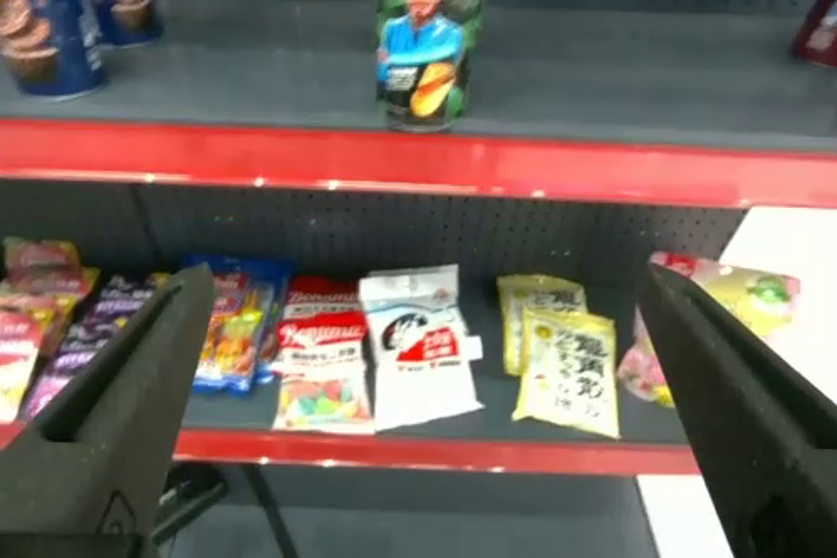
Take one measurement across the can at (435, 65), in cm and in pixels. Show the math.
Physical size ≈ 6.1 cm
Endpoints: (376, 65), (468, 65)
Size in the image = 468 − 376 = 92 px
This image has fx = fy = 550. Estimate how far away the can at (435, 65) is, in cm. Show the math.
Distance from the camera = focal length × physical size ÷ size in the image = 550 × 6.1 ÷ 92 = 36.5 cm
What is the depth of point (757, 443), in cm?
8.1
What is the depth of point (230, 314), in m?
0.79
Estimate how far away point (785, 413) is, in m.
0.08
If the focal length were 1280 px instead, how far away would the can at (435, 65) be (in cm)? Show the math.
Distance from the camera = focal length × physical size ÷ size in the image = 1280 × 6.1 ÷ 92 = 84.9 cm
